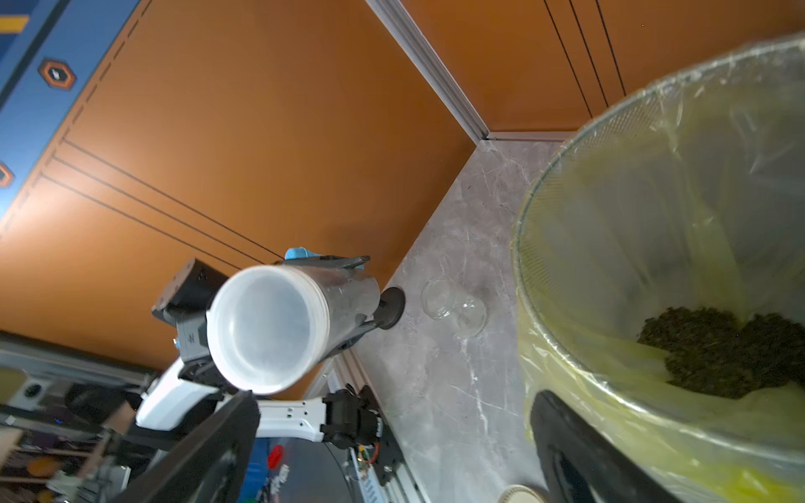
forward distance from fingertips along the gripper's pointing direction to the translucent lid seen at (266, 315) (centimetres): 4.0
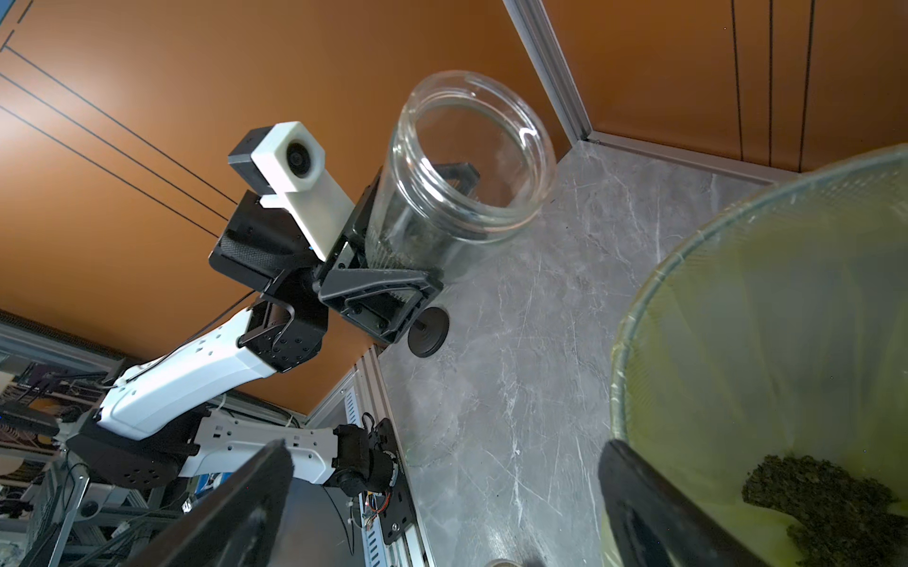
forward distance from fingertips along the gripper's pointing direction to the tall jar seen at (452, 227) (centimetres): 7.3
